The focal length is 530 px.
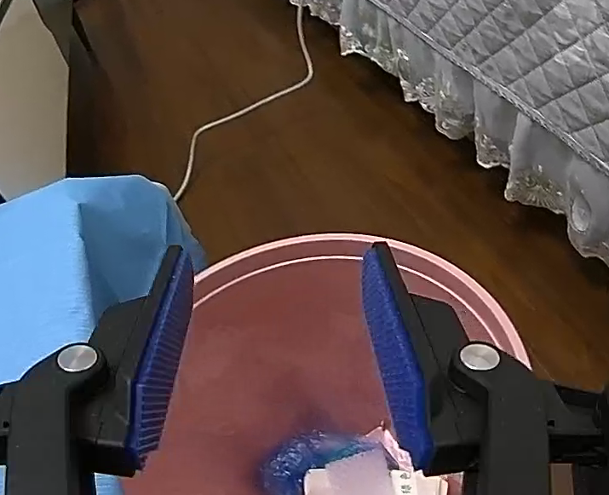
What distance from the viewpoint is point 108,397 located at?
0.08 metres

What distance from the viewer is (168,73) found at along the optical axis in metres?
1.18

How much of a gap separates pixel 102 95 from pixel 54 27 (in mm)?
296

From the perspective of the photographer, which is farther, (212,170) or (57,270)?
(212,170)

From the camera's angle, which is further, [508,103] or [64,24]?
[64,24]

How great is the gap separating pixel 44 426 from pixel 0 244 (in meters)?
0.37

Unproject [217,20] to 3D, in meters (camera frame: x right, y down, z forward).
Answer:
(-0.238, -0.615, 1.322)

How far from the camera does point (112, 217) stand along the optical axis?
0.43m

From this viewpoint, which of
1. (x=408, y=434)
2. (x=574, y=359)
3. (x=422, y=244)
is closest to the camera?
(x=408, y=434)

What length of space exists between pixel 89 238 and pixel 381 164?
0.54 metres

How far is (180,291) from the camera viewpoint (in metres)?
0.11

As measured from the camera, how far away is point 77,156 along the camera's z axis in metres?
1.03

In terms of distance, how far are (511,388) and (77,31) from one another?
1.64 m

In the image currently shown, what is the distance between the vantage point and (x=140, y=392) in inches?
3.06

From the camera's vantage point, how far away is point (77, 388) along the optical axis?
0.240 feet

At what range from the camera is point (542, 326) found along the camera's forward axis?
0.56m

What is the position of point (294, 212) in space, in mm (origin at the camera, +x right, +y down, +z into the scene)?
(-15, -53, 789)

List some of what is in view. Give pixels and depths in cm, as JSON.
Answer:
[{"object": "bin", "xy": [242, 428], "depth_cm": 42.6}, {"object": "blue plastic wad", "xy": [306, 462], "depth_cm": 46.0}]
